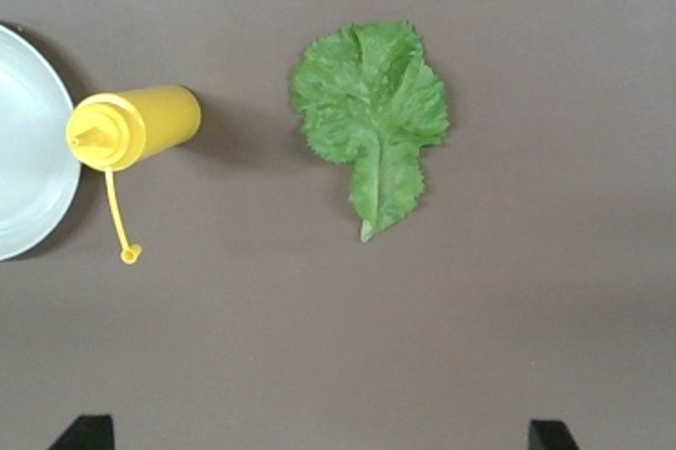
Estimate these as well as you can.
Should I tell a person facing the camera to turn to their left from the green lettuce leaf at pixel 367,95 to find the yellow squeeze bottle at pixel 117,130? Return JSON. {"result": "no"}
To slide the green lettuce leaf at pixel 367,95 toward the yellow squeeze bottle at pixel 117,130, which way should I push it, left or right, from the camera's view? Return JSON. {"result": "left"}
